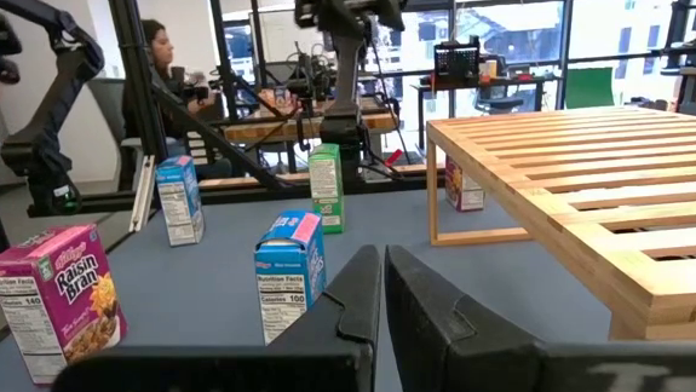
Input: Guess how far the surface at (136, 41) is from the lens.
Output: around 0.67 m
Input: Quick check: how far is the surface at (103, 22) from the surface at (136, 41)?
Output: around 3.35 m
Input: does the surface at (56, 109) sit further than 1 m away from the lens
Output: nope
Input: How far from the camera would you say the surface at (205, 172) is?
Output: around 1.90 m
